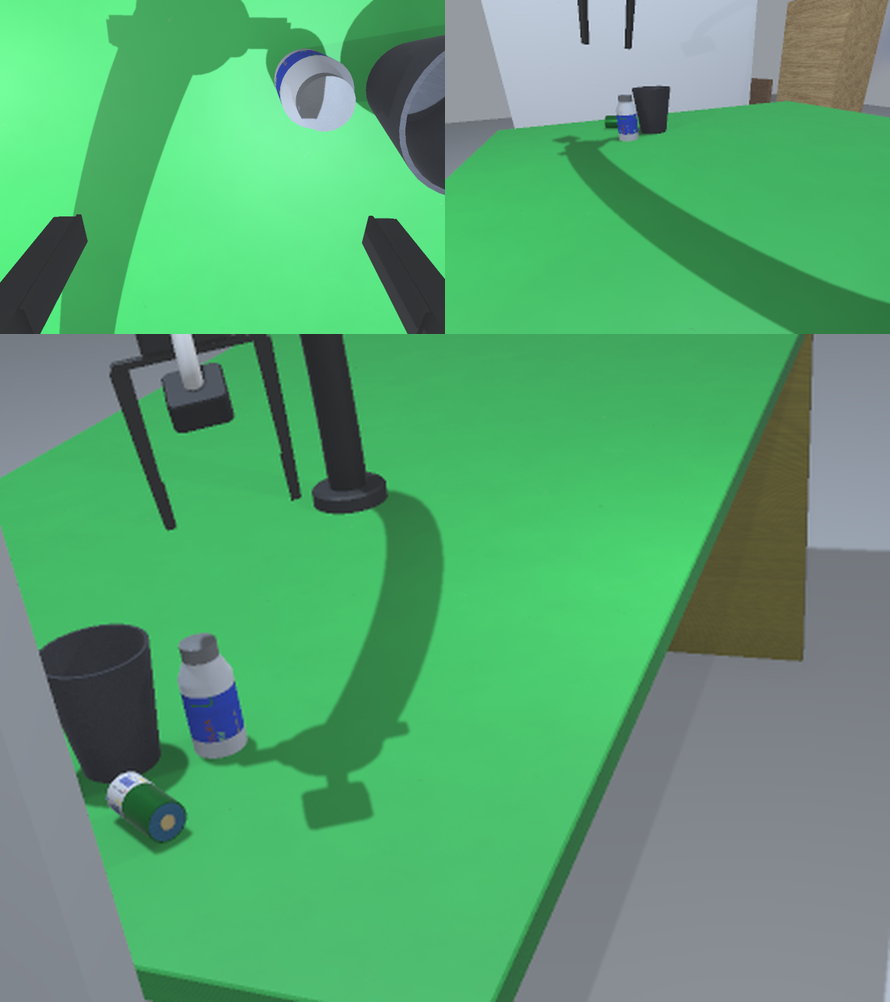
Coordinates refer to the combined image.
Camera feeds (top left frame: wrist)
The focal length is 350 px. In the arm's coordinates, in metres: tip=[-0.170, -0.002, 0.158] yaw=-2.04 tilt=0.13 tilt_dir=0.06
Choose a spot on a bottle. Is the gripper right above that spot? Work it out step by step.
Bottle: at (315, 89)
Going straight down, the gripper lands at: (240, 103)
Offset right in the picture ≈ 0.042 m
Offset up in the picture ≈ 0.028 m
Picture right, in the arm's axes = (cos(yaw), sin(yaw)) = (cos(-2.04), sin(-2.04)) = (-0.452, -0.892)
Picture up, in the arm's axes = (-sin(yaw), cos(yaw)) = (0.892, -0.452)
Move = offset right · picture right + offset up · picture up = 0.042 · (-0.452, -0.892) + 0.028 · (0.892, -0.452) = (0.006, -0.050) m
New position = tip + move = (-0.170, -0.002) + (0.006, -0.050) = (-0.164, -0.052) m
Distance to move = √(0.006² + (-0.050)²) = 0.050 m
Lined up (within 0.02 m)? 0.050 ≥ 0.02, so no
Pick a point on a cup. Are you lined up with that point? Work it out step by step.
Cup: at (426, 108)
Going straight down, the gripper lands at: (240, 103)
Offset right in the picture ≈ 0.145 m
Offset up in the picture ≈ -0.001 m
Picture right, in the arm's axes = (cos(yaw), sin(yaw)) = (cos(-2.04), sin(-2.04)) = (-0.452, -0.892)
Picture up, in the arm's axes = (-sin(yaw), cos(yaw)) = (0.892, -0.452)
Move = offset right · picture right + offset up · picture up = 0.145 · (-0.452, -0.892) + (-0.001) · (0.892, -0.452) = (-0.066, -0.129) m
New position = tip + move = (-0.170, -0.002) + (-0.066, -0.129) = (-0.236, -0.131) m
Distance to move = √((-0.066)² + (-0.129)²) = 0.145 m
Lined up (within 0.02 m)? 0.145 ≥ 0.02, so no
